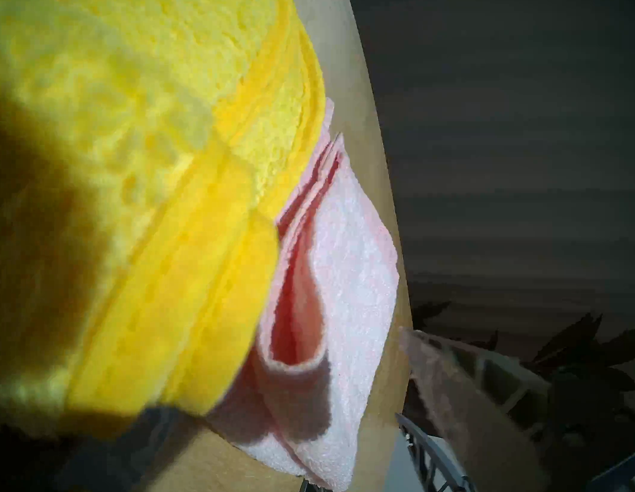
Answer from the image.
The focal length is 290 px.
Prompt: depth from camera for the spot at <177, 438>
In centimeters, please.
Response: Approximately 10.2 cm.

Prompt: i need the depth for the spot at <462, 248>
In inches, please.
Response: Depth: 40.9 in.

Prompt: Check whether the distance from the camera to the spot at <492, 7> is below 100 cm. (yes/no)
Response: Yes

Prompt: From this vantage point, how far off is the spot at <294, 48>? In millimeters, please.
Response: Somewhere near 97 mm.

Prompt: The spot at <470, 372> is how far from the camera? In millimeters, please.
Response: The spot at <470, 372> sits about 75 mm away.

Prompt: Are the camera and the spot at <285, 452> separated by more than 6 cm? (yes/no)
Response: Yes

